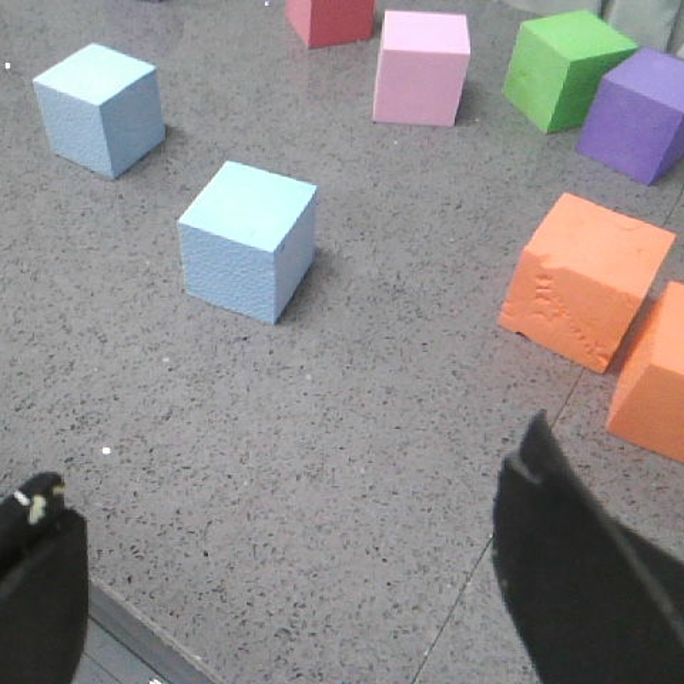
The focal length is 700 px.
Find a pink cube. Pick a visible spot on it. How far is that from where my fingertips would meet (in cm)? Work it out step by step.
Where the fingertips would meet: pixel (287, 518), depth ≈ 11.7 cm
Pink cube: pixel (423, 56), depth ≈ 50.7 cm
Forward = object depth − fingertip depth = 50.7 − 11.7 = 39.0 cm
Right of the fingertips ≈ 10.8 cm
Down from the fingertips ≈ -22.5 cm
Distance = √(forward² + right² + down²) = √(39.0² + 10.8² + (-22.5)²) = 46.3 cm
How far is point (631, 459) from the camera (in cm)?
35.5
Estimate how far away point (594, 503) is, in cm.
9.4
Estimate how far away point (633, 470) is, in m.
0.351
